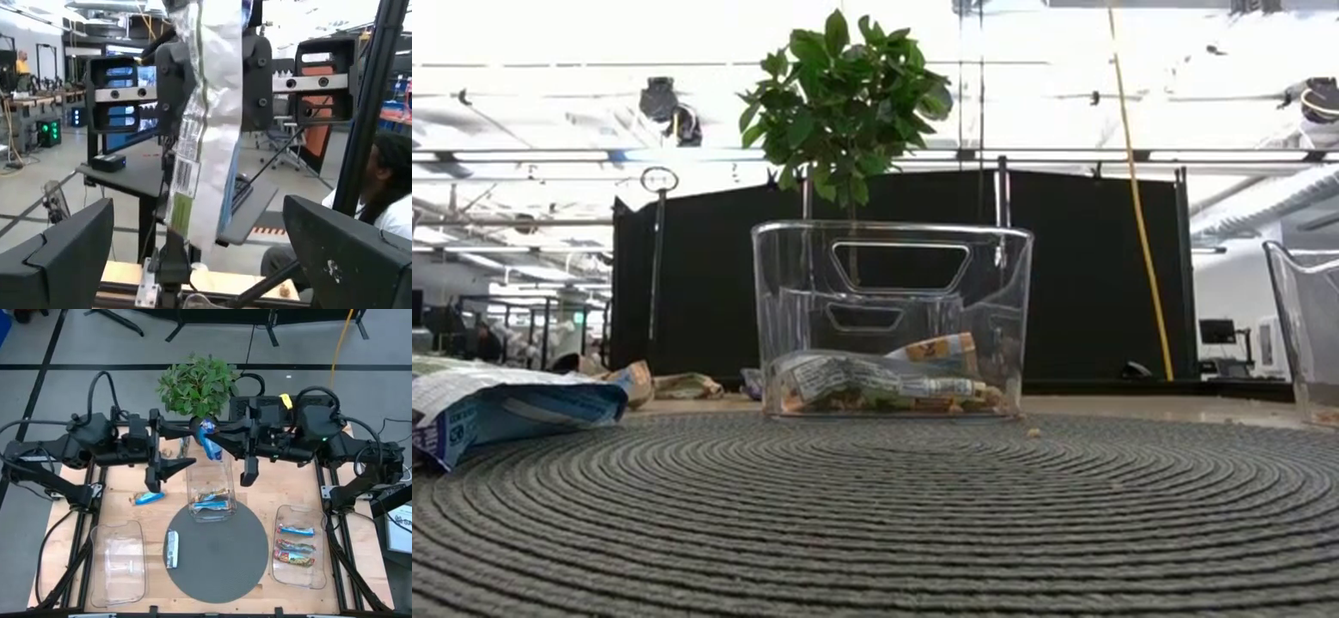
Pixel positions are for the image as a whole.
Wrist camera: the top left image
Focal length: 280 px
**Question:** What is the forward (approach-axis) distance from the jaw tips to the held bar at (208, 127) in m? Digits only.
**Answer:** 0.031

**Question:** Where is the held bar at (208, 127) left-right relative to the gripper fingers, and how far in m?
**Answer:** right 0.007

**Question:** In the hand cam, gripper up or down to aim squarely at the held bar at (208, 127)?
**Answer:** up

